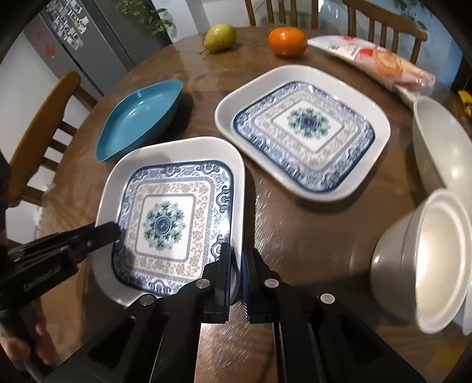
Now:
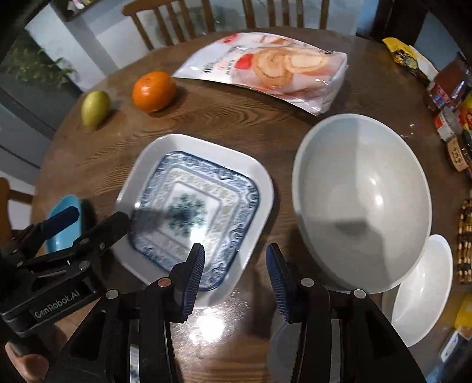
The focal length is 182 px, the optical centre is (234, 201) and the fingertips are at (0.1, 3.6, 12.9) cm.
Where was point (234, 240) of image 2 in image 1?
[352, 155]
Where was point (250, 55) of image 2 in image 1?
[371, 50]
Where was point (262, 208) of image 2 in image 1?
[377, 143]
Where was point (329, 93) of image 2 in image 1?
[424, 93]
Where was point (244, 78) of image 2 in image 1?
[365, 62]
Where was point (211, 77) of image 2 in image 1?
[337, 52]
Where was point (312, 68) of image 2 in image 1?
[415, 72]
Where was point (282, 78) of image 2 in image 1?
[394, 70]
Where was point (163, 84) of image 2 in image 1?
[300, 38]
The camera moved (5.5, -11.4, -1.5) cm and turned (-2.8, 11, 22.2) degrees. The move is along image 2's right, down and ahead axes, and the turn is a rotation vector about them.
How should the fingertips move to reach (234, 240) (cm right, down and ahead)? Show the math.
In image 1: (352, 155)
Lens distortion: too large to triangulate
Estimated depth ≈ 16.2 cm
Right of the camera = (x − centre x) × depth / focal length = (234 − 234) × 16.2 / 182 = 0.0 cm
Down from the camera = (y − centre y) × depth / focal length = (240 − 201) × 16.2 / 182 = 3.5 cm
Offset = (right, down, depth) − fingertips = (0.0, 3.5, 16.2) − (0.1, 3.6, 12.9) = (-0.1, -0.1, 3.3) cm
Between the fingers? no
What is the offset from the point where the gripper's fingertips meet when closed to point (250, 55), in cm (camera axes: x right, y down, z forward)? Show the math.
In image 1: (371, 50)
Lens distortion: too large to triangulate
Estimated depth ≈ 16.6 cm
Right of the camera ≈ 2.0 cm
Down from the camera ≈ -17.5 cm
Offset = (right, down, depth) − fingertips = (2.0, -17.5, 16.6) − (0.1, 3.6, 12.9) = (1.9, -21.1, 3.7) cm
Between the fingers? no
